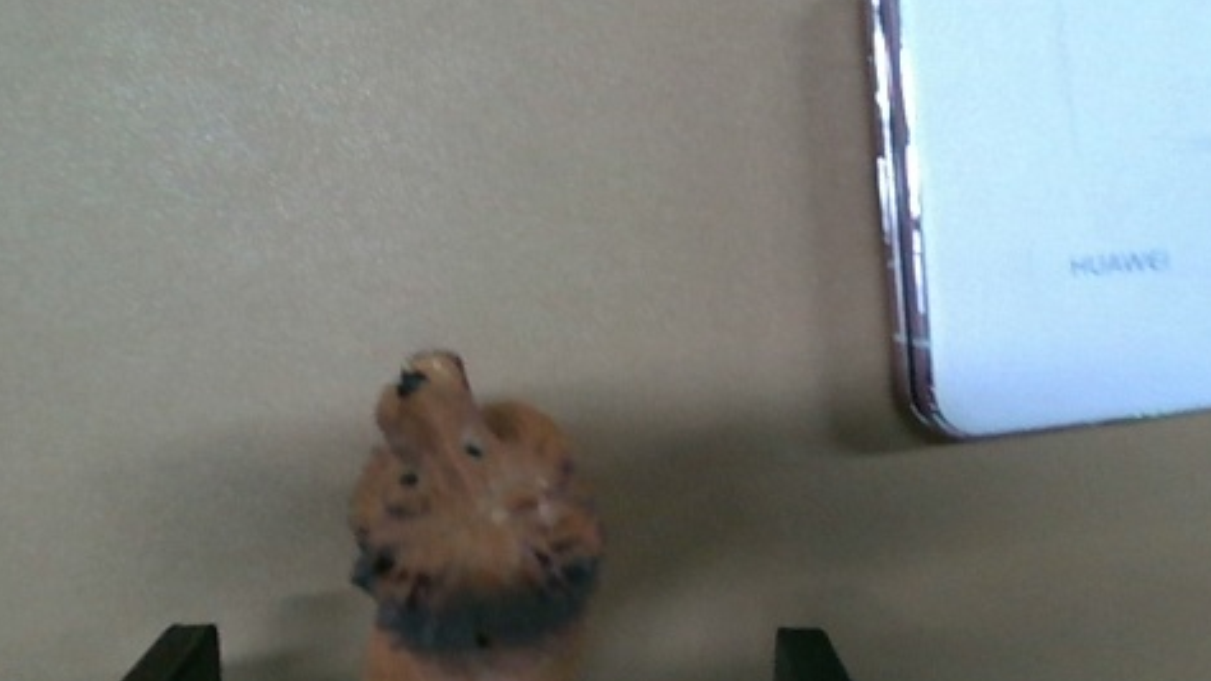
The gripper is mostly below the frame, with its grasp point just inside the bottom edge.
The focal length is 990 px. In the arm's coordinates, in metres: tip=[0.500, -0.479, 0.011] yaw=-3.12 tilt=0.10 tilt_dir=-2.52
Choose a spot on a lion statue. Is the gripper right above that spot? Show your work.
Lion statue: at (472, 618)
Spot straight below the gripper: (499, 655)
Error right in the picture ≈ -0.002 m
Error up in the picture ≈ 0.025 m
Picture right, in the arm's axes = (cos(yaw), sin(yaw)) = (cos(-3.12), sin(-3.12)) = (-1.000, -0.022)
Picture up, in the arm's axes = (-sin(yaw), cos(yaw)) = (0.022, -1.000)
Move = error right × picture right + error up × picture up = -0.002 × (-1.000, -0.022) + 0.025 × (0.022, -1.000) = (0.003, -0.025) m
Target = tip + move = (0.500, -0.479) + (0.003, -0.025) = (0.503, -0.504) m
Distance to move = √(0.003² + (-0.025)²) = 0.025 m
Lined up (within 0.02 m)? 0.025 ≥ 0.02, so no
